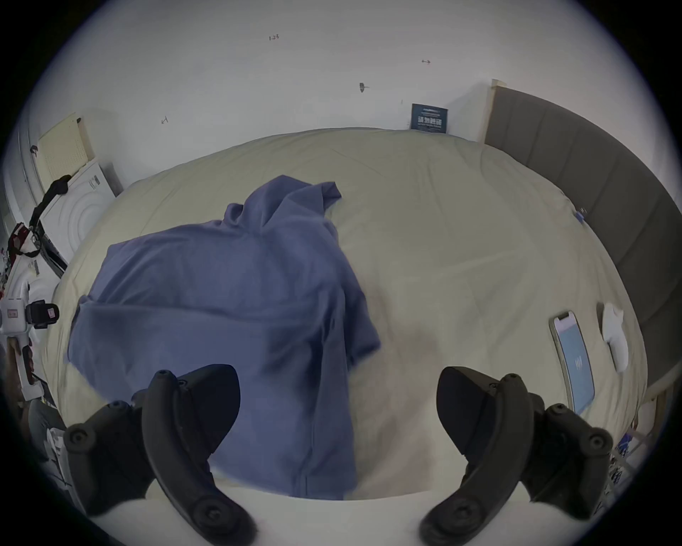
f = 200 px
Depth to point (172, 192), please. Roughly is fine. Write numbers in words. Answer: Forty-three centimetres.
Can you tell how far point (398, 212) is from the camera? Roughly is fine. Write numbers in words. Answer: Twenty-eight centimetres.
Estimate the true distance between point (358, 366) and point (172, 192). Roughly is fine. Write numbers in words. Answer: Sixty-seven centimetres.
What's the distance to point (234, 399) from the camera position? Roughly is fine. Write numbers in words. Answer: Eight centimetres.
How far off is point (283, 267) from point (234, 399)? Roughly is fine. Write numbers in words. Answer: Sixteen centimetres.
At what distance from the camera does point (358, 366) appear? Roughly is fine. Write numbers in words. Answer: Sixteen centimetres.
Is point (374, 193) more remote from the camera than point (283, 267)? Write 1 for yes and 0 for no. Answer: 1
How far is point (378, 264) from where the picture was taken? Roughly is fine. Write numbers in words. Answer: Twenty-three centimetres.
